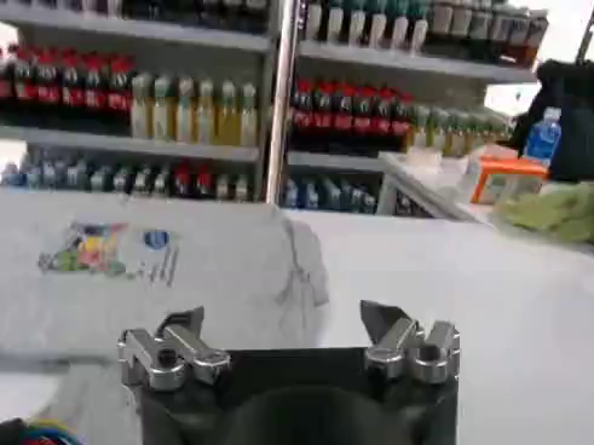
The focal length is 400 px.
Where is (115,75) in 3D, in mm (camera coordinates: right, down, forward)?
(-578, -468, 1224)

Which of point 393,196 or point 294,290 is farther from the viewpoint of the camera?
point 393,196

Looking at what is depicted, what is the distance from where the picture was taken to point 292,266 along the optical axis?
1.599 ft

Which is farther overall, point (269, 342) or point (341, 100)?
point (341, 100)

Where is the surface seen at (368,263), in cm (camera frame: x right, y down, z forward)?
(9.5, 5.4, 53.8)

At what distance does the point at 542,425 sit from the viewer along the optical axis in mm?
319

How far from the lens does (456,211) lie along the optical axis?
2.795 ft

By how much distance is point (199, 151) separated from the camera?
52.19 inches

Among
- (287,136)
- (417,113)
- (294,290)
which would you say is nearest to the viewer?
(294,290)

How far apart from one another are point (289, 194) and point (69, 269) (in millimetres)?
1082

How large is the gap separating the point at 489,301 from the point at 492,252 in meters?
0.17

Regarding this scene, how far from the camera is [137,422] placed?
25.9cm

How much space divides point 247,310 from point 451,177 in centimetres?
86.9

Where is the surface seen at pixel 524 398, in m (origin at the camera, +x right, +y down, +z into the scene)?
(0.194, 0.150, 0.343)

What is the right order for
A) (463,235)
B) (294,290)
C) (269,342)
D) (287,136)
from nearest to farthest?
(269,342) < (294,290) < (463,235) < (287,136)

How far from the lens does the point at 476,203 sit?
2.918ft

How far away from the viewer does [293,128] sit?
4.558ft

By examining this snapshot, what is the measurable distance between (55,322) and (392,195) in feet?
3.67

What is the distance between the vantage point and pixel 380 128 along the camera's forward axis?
4.690 feet

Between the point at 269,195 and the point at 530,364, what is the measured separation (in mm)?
1022

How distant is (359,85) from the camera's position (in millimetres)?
1595

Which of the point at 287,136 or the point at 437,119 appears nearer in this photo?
the point at 287,136

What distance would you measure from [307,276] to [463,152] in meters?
1.26
